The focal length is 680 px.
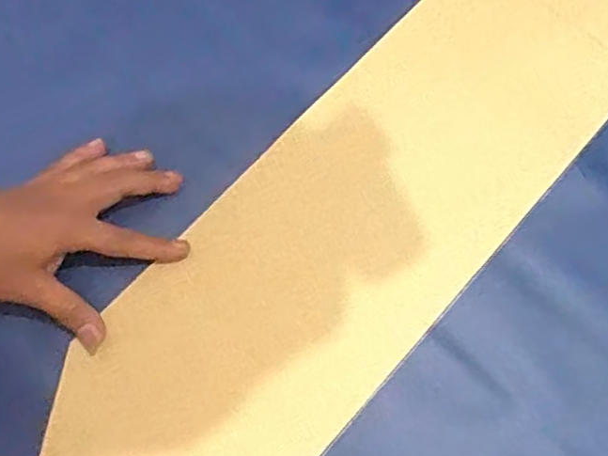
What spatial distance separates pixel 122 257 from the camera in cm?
48.6

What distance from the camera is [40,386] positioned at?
457mm

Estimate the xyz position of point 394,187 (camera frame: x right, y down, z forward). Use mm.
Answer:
(69, -31, 531)

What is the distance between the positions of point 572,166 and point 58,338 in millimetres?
407

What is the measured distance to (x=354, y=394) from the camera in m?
0.473

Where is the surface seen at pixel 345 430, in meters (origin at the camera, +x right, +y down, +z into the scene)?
(0.029, 0.141, 0.467)

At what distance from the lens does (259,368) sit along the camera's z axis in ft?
1.577

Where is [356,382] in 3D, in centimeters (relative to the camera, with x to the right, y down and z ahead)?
(3.7, 10.9, 47.6)

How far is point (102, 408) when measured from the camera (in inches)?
18.08

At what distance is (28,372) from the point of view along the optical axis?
1.504 ft

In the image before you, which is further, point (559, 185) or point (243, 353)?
point (559, 185)

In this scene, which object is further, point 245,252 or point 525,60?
point 525,60

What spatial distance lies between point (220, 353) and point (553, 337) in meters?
0.245

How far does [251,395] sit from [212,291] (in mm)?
81

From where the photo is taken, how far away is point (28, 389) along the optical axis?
0.455 m

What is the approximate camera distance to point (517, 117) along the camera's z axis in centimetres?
55.8

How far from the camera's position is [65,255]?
473 mm

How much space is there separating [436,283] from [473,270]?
30 mm

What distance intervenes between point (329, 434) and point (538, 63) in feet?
1.133

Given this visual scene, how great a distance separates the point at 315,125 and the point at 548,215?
19.0 centimetres

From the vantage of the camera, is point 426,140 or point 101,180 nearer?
point 101,180
